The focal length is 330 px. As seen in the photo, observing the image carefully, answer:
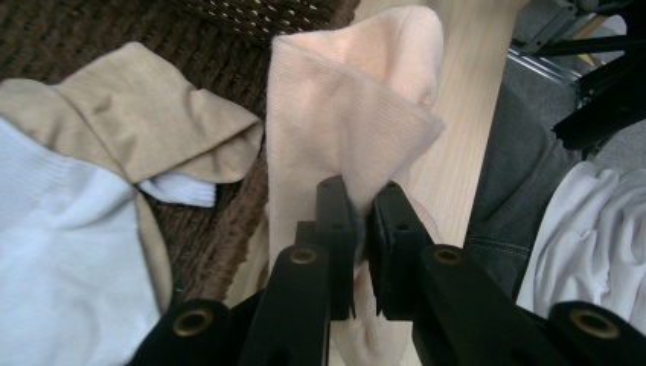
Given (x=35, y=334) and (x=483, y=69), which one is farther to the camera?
(x=483, y=69)

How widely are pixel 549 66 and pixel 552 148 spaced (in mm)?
1020

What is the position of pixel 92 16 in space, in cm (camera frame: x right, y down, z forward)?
(-16.4, -11.9, 23.3)

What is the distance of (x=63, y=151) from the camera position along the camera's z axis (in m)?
0.189

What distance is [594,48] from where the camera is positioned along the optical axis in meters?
1.023

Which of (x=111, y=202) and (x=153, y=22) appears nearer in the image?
(x=111, y=202)

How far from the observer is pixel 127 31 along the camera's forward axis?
237 mm

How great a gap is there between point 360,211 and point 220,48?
207 millimetres

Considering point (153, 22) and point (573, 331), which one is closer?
point (573, 331)

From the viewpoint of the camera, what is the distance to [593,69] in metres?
1.188

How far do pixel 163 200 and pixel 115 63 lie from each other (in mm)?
90

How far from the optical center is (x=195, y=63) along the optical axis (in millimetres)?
245

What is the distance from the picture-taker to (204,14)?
0.243 m

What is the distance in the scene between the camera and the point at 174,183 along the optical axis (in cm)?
21.2

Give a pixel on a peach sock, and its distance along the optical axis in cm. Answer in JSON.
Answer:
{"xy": [343, 115], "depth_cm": 9.8}

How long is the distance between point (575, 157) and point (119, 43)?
0.501 metres

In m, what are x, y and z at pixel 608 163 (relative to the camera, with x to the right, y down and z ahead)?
(0.978, -0.067, 1.124)

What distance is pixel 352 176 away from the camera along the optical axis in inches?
3.99
